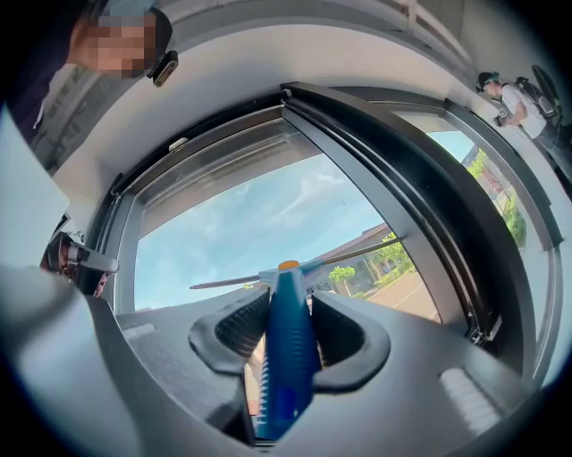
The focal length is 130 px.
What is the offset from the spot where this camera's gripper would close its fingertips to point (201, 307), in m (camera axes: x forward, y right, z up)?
(-0.051, -0.038, 0.012)

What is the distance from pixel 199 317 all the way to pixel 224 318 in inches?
0.46

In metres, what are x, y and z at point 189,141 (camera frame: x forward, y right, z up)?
(0.326, -0.320, 0.269)

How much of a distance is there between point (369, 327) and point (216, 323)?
0.220ft

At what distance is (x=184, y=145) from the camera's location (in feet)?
1.074

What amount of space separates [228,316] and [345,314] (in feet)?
0.189

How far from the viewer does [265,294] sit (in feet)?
0.288

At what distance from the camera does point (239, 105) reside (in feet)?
1.053

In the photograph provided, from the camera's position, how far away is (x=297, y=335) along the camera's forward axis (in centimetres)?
6.9

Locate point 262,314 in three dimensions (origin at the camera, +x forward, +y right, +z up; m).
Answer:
(0.082, -0.019, -0.061)

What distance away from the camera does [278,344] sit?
0.208 ft

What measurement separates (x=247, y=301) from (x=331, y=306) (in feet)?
0.157

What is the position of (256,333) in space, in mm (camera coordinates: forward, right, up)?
(76, -22, -72)

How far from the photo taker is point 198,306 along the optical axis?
55 millimetres

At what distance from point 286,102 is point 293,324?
54.2 centimetres

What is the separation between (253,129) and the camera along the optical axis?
0.431m

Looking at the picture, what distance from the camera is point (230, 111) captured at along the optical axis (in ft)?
1.057

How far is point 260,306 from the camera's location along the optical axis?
0.079 metres

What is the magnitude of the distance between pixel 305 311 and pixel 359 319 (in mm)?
44
